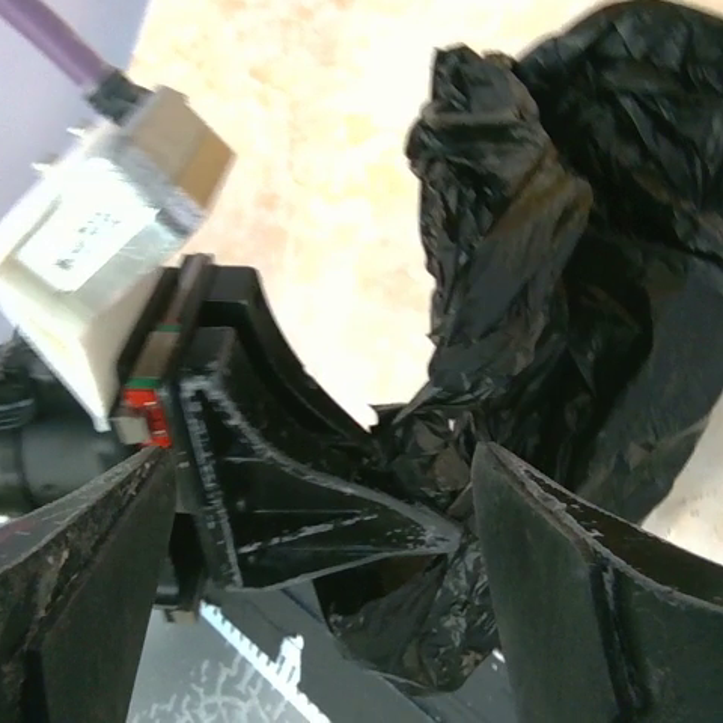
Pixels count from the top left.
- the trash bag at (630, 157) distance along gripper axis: 20.1 cm
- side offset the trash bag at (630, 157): 14.6 cm right
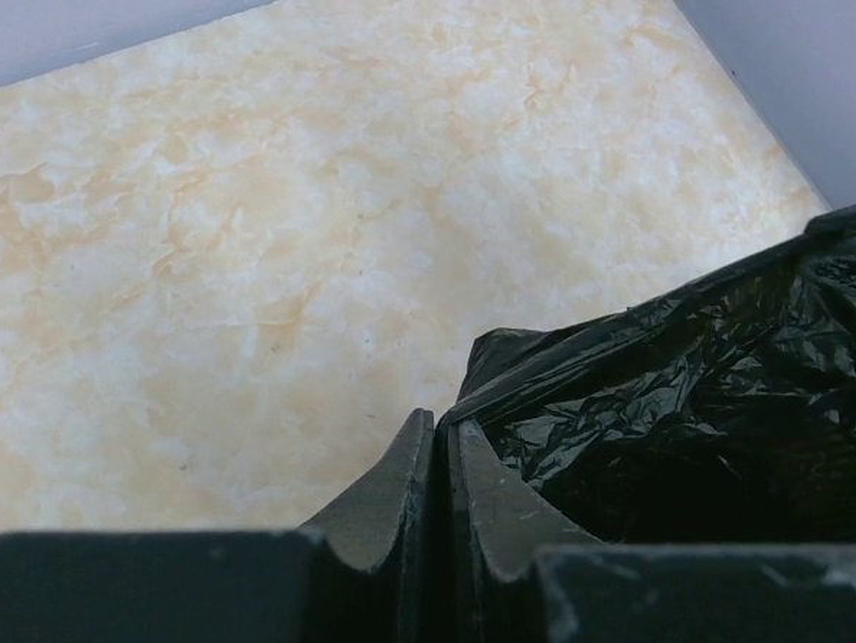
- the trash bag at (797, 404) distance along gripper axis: 1.7 cm
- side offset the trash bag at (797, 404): 9.9 cm right
